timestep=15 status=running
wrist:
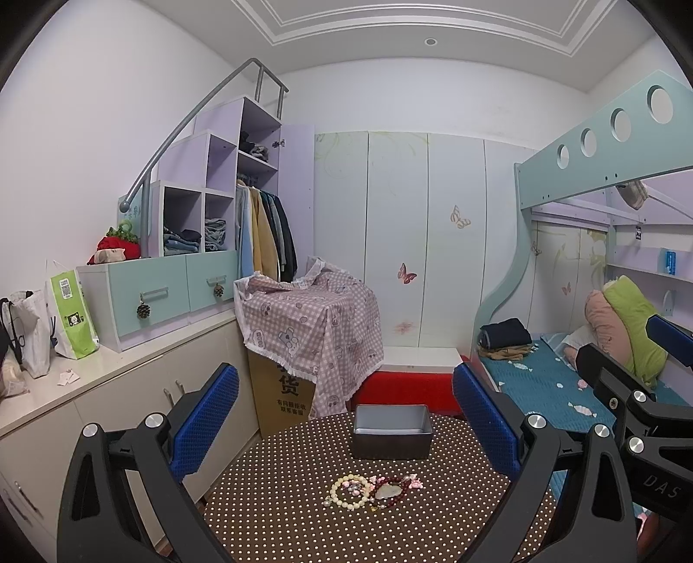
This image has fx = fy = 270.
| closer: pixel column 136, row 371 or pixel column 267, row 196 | pixel column 136, row 371 |
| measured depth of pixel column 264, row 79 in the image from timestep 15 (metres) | 1.66 |
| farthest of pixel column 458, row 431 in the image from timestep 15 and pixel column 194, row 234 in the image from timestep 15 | pixel column 194, row 234 in the image from timestep 15 |
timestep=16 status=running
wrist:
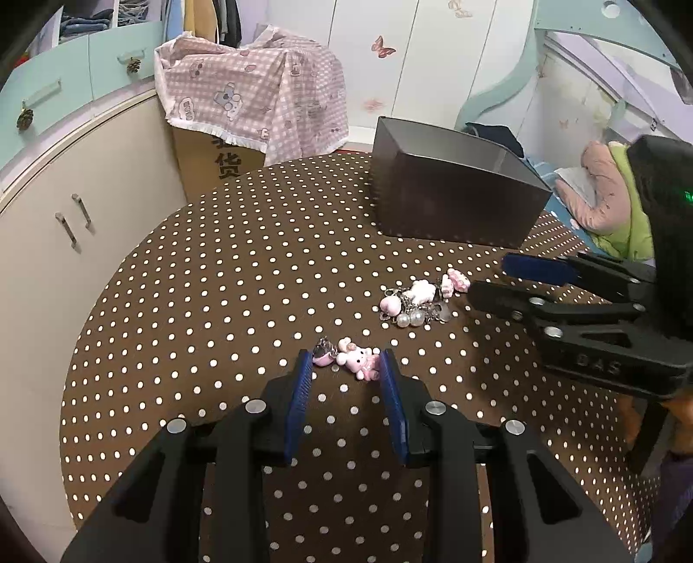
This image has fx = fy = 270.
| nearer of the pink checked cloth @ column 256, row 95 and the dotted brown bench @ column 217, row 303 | dotted brown bench |
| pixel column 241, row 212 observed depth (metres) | 0.20 |
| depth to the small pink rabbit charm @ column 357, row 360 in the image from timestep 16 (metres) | 0.13 |
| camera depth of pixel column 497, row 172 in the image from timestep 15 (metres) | 1.46 |
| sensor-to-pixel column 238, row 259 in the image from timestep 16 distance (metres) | 0.17 |
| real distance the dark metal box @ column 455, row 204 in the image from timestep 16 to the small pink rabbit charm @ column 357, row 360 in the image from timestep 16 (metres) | 0.13 |
